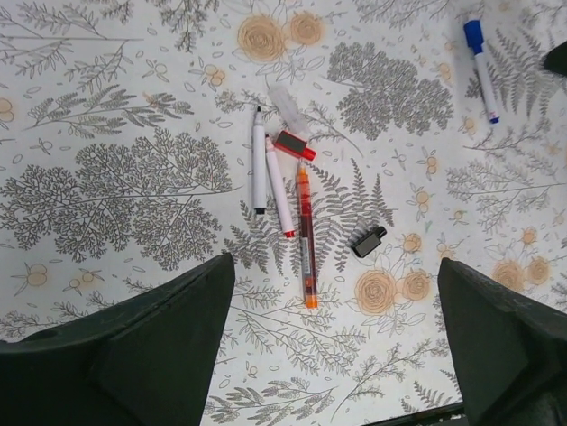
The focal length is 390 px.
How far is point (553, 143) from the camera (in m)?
0.424
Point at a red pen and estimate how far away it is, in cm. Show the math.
Position in the image: (303, 180)
Endpoints: (302, 160), (311, 307)
Apparent span = √((311 − 302)² + (307 − 160)²) = 147 px
Physical span ≈ 12.2 cm
Distance = focal length × physical span ÷ apparent span = 390 × 12.2 ÷ 147 = 32.4 cm
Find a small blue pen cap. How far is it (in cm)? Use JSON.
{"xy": [472, 29], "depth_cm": 38.3}
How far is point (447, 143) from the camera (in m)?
0.378
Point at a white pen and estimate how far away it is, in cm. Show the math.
Position in the image: (276, 180)
Endpoints: (266, 138), (290, 237)
Apparent span = √((290 − 266)² + (237 − 138)²) = 102 px
Physical span ≈ 8.3 cm
Distance = focal length × physical span ÷ apparent span = 390 × 8.3 ÷ 102 = 31.7 cm
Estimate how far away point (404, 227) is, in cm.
35.8
